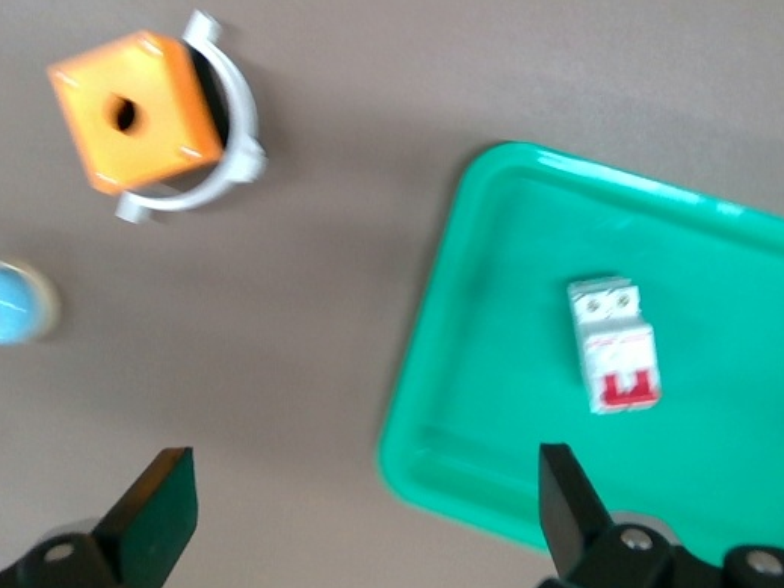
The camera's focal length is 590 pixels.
Lining up the fingers on the green tray near (780, 466) means moving them 26.8 cm right and 11.9 cm down.
Along the gripper's pointing direction, the green tray near (780, 466) lies ahead of the fingertips by 21.6 cm.
